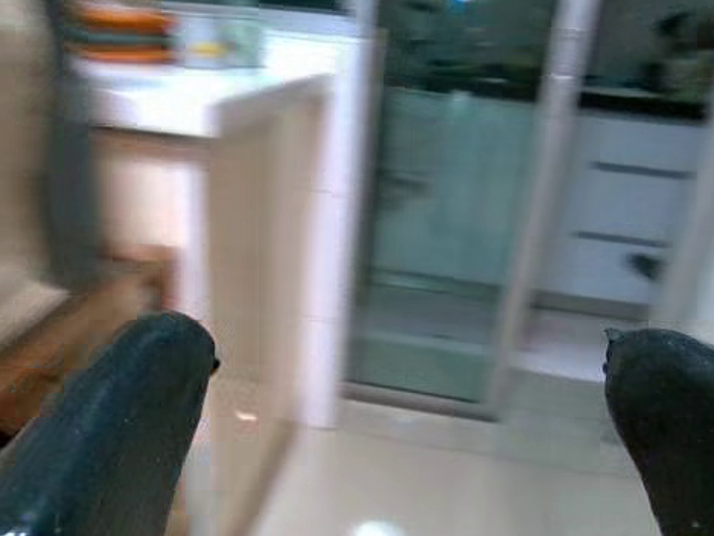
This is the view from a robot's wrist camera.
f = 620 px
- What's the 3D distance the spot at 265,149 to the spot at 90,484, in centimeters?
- 81.6 cm
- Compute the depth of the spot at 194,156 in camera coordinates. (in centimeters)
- 65.4 cm
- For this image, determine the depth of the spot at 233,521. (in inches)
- 38.0 in
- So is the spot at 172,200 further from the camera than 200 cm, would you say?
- no
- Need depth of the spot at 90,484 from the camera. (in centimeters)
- 6.1 cm
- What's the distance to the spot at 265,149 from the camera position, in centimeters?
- 85.1 cm
